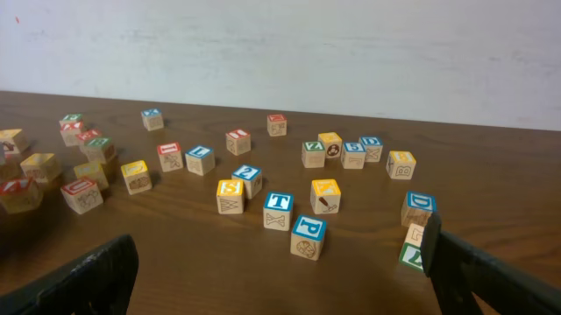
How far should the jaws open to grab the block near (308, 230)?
Approximately 3.1 cm.
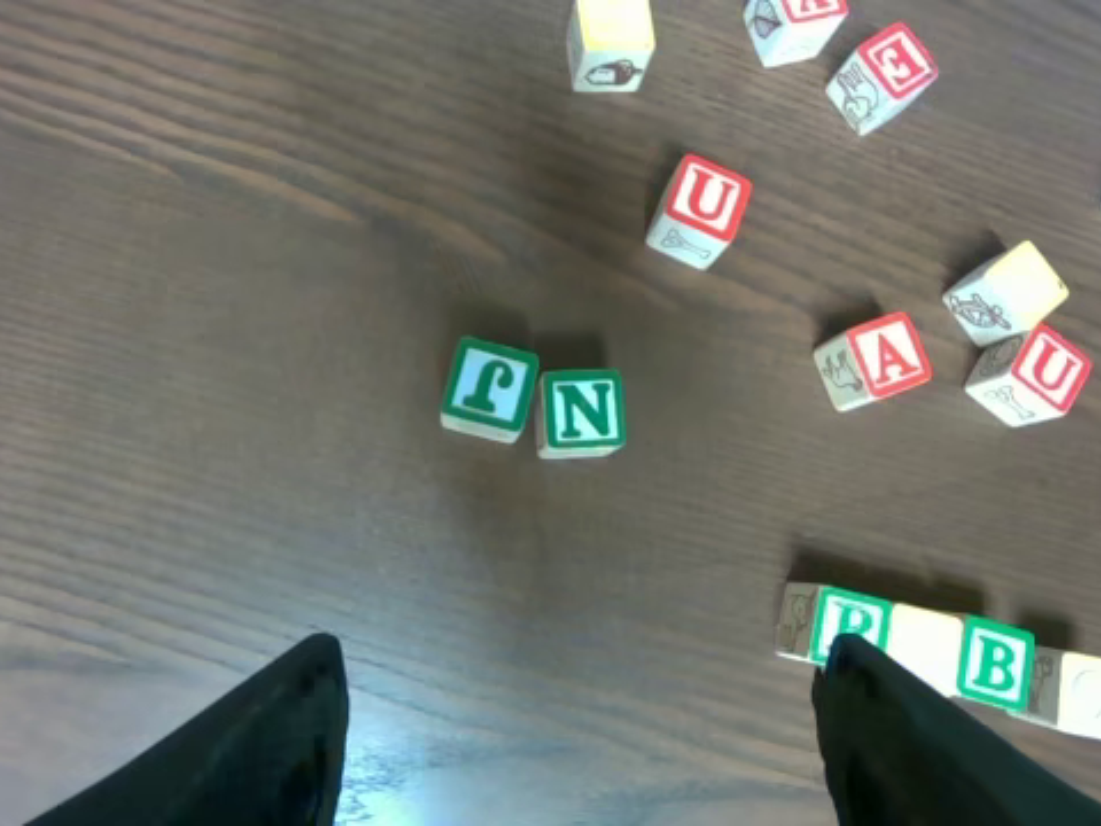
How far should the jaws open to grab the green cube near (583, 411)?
Approximately 3.1 cm.
